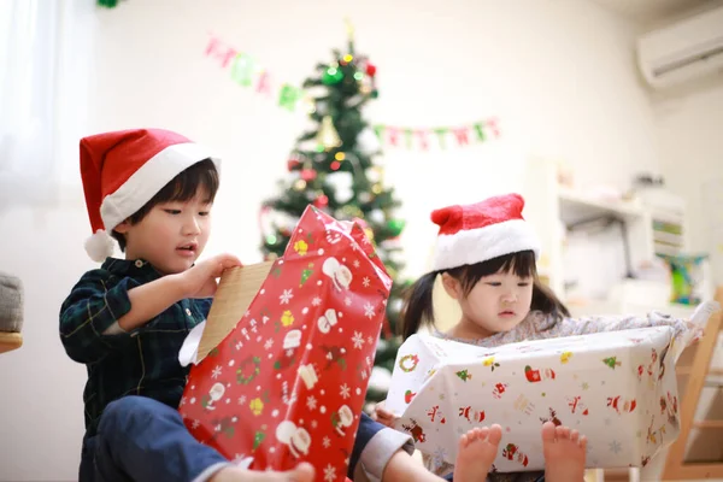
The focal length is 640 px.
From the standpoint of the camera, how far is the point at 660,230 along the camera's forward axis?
3.77 m

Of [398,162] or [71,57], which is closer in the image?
[71,57]

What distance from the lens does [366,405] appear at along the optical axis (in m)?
2.10

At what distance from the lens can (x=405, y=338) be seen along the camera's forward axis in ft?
4.98

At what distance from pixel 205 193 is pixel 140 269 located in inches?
7.0

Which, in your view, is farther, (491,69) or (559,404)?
(491,69)

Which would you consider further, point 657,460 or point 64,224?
point 64,224

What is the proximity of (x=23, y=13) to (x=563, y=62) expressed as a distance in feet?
9.57

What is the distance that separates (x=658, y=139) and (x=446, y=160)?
1851mm

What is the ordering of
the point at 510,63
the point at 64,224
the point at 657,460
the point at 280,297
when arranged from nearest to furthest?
1. the point at 280,297
2. the point at 657,460
3. the point at 64,224
4. the point at 510,63

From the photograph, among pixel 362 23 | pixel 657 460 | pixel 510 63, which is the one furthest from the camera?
pixel 510 63

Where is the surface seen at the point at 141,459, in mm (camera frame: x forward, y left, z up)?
(769, 266, -264)

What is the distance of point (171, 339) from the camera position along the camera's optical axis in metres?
1.04

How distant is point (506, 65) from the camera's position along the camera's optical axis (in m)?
3.51

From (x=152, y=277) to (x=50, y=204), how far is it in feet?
3.39

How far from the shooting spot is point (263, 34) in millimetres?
2654

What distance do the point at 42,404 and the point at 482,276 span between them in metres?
1.32

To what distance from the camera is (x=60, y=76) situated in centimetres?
199

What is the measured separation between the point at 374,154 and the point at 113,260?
1.22 meters

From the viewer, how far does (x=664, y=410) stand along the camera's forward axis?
1.01 m

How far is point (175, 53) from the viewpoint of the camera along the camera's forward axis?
2.38 meters

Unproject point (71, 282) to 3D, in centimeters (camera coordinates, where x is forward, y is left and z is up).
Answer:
(194, 88, -13)

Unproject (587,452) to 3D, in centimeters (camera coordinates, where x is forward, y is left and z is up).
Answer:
(96, -34, -32)
